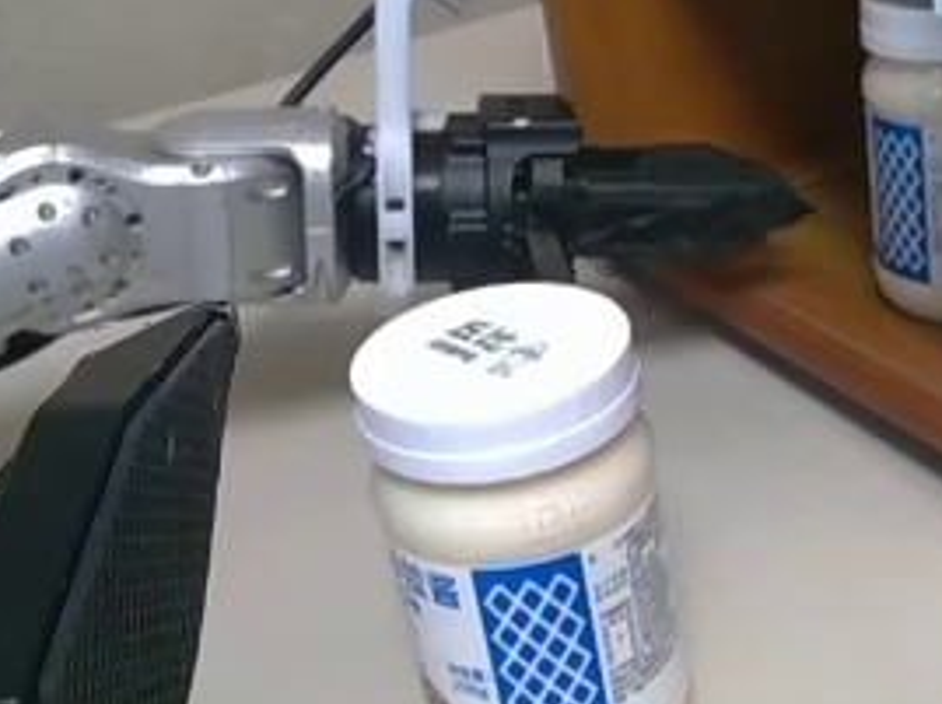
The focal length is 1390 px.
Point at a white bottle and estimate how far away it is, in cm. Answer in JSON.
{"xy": [499, 411], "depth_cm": 25.6}
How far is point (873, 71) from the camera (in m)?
0.36
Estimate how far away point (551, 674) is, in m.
0.27
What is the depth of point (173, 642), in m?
0.09
